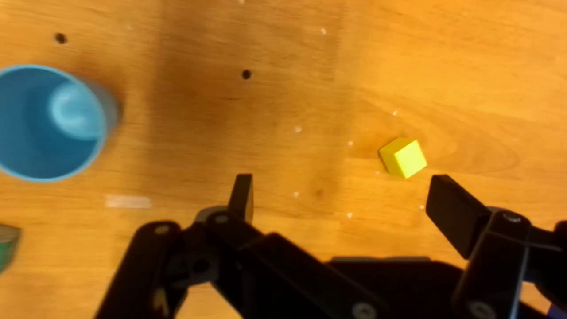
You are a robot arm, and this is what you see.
(1) How far apart, point to point, are the cup at [53, 124] and the counter at [487, 66]? Use cm. Roughly is fine.
Solution: 43 cm
(2) closer one? the cup at [53, 124] / the yellow block at [403, 157]
Solution: the cup
(3) Does the width of the yellow block at [403, 157] exceed 3 cm? (yes/no)
Solution: yes
(4) Quick one: depth of the counter at [487, 66]? Use cm. Roughly is fine.
Solution: 36 cm
